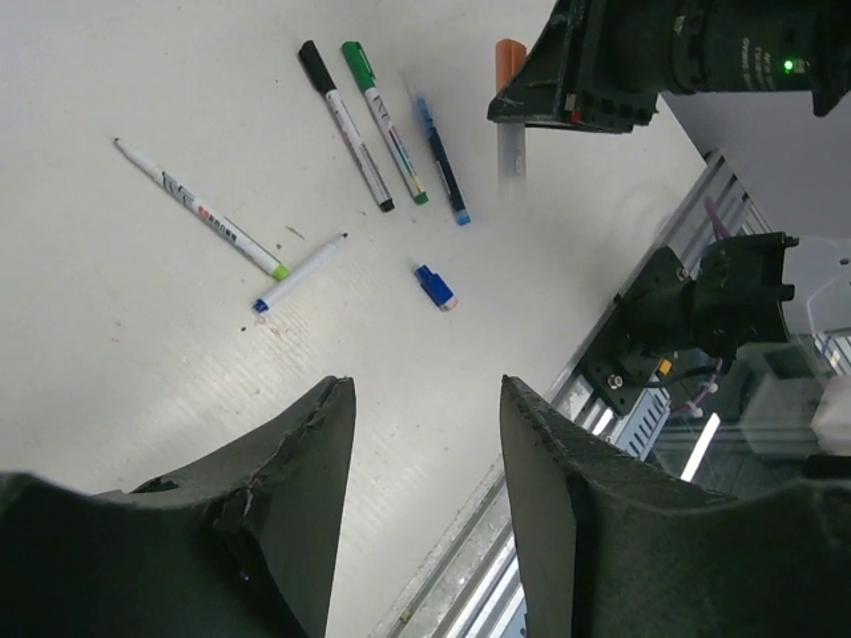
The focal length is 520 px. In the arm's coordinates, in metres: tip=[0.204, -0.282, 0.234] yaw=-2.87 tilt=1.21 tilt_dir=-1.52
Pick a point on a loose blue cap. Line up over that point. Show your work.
Loose blue cap: pixel (434, 286)
Going straight down, the gripper lands at: (262, 430)
Gap right in the picture ~ 0.116 m
Gap up in the picture ~ 0.113 m
Picture right, in the arm's axes = (cos(yaw), sin(yaw)) = (cos(-2.87), sin(-2.87)) = (-0.963, -0.268)
Picture up, in the arm's axes = (-sin(yaw), cos(yaw)) = (0.268, -0.963)
Move = gap right * picture right + gap up * picture up = 0.116 * (-0.963, -0.268) + 0.113 * (0.268, -0.963) = (-0.081, -0.140) m
Target = tip + move = (0.204, -0.282) + (-0.081, -0.140) = (0.123, -0.422) m
Distance to move = sqrt((-0.081)**2 + (-0.140)**2) = 0.162 m
Lined up to begin with (within 0.02 m)? 0.162 >= 0.02, so no
